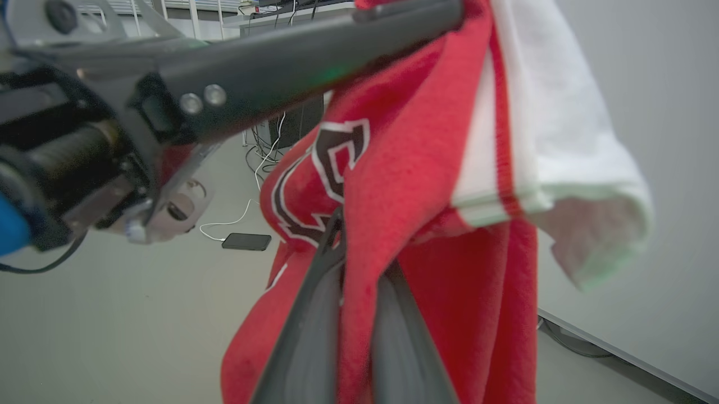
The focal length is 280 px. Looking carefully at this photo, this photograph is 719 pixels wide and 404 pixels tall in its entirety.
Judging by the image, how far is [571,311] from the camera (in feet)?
2.010

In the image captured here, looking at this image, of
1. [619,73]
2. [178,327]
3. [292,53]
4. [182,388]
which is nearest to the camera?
[292,53]

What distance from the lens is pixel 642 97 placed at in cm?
42.9

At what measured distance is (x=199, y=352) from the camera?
62.0 centimetres

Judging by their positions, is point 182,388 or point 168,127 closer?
point 168,127

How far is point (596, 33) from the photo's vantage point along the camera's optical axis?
0.443 m

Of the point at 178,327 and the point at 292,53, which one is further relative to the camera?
the point at 178,327

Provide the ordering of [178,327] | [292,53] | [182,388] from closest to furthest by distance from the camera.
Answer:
[292,53], [182,388], [178,327]

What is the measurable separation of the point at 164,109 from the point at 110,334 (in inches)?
33.69

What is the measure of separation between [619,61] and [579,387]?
677mm

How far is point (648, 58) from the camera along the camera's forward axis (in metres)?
0.409

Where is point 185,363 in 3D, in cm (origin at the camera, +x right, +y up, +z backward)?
(-38.1, -36.2, -59.5)

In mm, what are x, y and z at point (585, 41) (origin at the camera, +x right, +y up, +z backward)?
(398, 278, -457)

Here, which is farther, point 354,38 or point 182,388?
point 182,388

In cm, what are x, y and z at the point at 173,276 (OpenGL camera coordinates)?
(-53.8, -22.5, -79.5)

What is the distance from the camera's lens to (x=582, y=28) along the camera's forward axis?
454mm

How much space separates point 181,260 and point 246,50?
96.1 cm

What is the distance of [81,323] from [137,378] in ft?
0.825

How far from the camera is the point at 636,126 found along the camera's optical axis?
447mm

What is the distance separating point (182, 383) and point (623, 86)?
39.74 inches

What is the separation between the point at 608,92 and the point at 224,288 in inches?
38.24

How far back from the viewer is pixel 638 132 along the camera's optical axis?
44.6 centimetres

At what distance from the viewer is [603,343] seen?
58.5 centimetres
